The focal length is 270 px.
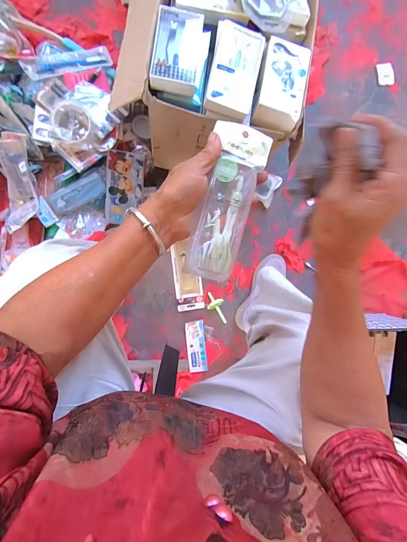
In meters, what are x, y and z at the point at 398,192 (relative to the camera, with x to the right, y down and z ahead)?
(0.146, -0.059, 0.200)

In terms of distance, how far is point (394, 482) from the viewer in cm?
21.9

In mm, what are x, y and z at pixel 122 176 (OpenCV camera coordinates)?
(-202, -235, 657)

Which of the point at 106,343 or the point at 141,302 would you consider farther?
the point at 141,302

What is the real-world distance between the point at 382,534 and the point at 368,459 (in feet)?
0.185

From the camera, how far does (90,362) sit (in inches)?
12.31

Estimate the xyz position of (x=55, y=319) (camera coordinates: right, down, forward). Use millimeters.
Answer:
(-131, 43, 234)

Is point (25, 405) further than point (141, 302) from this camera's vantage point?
No

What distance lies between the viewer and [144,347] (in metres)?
0.755

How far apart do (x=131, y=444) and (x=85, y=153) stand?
0.648m

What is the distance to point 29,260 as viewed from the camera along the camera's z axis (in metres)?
0.304

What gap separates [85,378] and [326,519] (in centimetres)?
26.0

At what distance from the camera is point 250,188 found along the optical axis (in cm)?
29.4

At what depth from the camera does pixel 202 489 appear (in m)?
0.194

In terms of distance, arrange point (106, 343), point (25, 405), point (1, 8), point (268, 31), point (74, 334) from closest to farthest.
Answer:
1. point (25, 405)
2. point (74, 334)
3. point (106, 343)
4. point (268, 31)
5. point (1, 8)

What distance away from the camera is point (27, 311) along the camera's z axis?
230 mm

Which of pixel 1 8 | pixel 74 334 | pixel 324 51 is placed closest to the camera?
pixel 74 334

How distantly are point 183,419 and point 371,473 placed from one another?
0.169m

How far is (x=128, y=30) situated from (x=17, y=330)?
60.6 cm

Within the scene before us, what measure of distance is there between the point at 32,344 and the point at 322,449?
293 mm

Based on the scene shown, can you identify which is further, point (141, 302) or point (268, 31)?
point (141, 302)

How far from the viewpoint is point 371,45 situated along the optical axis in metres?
0.797

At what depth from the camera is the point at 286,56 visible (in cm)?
47.7
